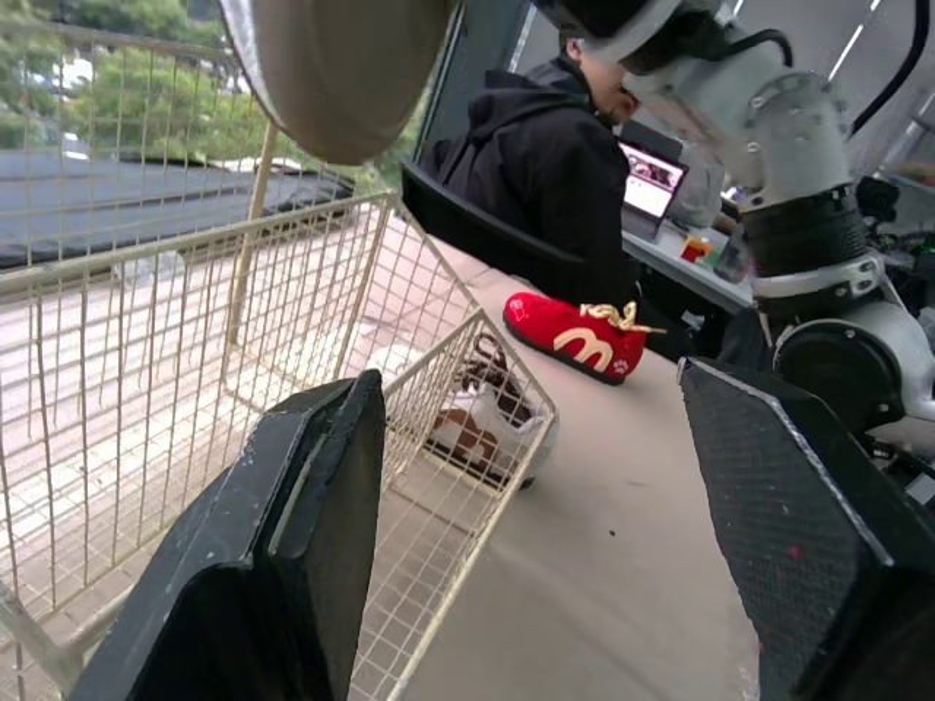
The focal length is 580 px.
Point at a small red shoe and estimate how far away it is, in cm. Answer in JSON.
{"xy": [589, 336], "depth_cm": 61.0}
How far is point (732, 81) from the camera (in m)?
0.283
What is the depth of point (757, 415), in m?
0.076
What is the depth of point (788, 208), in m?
0.299
